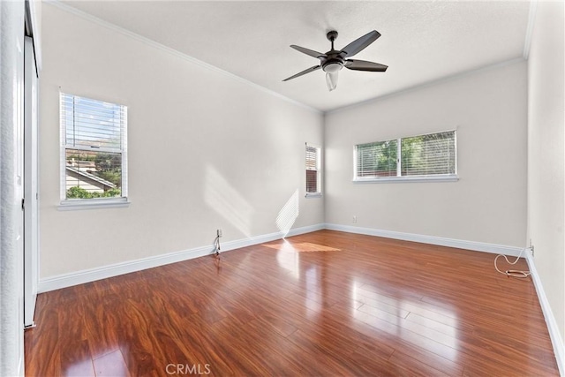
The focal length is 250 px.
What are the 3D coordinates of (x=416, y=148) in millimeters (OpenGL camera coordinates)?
(2524, 750, -4625)

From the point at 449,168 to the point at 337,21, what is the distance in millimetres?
3111

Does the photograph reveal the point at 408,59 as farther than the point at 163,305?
Yes

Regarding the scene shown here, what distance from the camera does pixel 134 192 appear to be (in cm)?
303

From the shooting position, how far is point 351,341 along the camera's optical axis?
165 cm

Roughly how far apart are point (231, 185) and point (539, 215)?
12.3ft

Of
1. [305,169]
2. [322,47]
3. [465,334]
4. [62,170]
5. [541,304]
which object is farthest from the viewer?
[305,169]

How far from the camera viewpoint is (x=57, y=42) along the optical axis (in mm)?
2516

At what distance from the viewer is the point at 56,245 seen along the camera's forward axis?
2496 mm

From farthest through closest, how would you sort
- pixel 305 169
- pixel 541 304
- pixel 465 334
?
1. pixel 305 169
2. pixel 541 304
3. pixel 465 334

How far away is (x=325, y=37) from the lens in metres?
3.04

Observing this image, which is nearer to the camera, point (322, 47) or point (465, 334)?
point (465, 334)

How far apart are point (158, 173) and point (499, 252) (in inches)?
200

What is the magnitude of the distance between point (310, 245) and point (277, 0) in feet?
11.6

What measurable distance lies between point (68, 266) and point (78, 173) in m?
0.98

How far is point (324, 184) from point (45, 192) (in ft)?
16.4

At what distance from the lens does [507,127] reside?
3.67 meters

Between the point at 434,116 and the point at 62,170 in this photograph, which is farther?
the point at 434,116

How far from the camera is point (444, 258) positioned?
3.52 meters

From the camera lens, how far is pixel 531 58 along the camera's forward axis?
302 centimetres

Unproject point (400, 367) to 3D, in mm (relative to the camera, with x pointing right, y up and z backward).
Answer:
(680, -1033, -1413)

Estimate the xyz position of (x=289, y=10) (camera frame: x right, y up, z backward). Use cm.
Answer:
(7, 188, -259)

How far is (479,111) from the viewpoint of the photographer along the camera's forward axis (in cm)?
391
